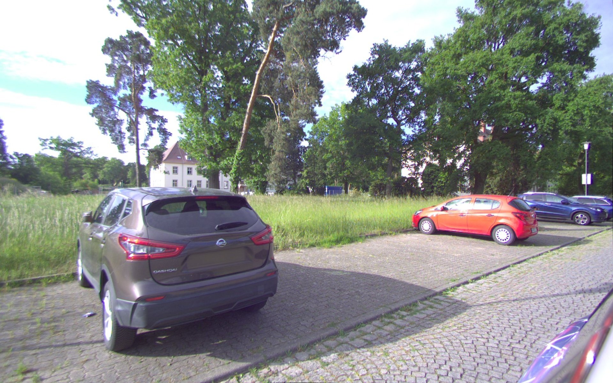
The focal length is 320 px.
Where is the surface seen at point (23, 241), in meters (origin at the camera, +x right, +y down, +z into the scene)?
(-5.49, 1.01, 6.24)

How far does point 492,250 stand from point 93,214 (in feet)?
30.2

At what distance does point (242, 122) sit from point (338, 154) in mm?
32026

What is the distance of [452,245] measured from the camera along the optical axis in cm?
906

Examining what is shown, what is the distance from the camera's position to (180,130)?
32.3 m

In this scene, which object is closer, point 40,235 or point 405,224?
point 40,235

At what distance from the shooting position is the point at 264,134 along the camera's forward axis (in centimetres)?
2746

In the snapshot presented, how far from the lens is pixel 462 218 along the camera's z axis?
10615mm

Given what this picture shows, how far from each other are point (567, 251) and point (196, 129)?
2856 cm

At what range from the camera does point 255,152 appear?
3018cm

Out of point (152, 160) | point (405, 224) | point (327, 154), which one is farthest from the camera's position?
point (327, 154)

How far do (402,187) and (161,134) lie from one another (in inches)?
1311

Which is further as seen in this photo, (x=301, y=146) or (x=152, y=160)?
(x=301, y=146)

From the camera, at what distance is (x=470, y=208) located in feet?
34.4

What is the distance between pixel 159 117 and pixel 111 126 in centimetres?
628

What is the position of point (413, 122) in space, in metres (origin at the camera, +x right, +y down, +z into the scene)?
(14.02, -7.96, 39.94)

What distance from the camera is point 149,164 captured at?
40765 millimetres

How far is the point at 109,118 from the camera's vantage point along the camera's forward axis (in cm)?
4206

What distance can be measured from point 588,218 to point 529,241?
8.92 m

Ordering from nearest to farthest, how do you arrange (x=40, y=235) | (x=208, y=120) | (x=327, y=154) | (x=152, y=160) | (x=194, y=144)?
(x=40, y=235), (x=194, y=144), (x=208, y=120), (x=152, y=160), (x=327, y=154)

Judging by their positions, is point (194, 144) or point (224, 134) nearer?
point (194, 144)

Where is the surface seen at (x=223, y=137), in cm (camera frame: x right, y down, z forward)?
(-763, -469, 3068)

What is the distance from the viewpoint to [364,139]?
1441 inches
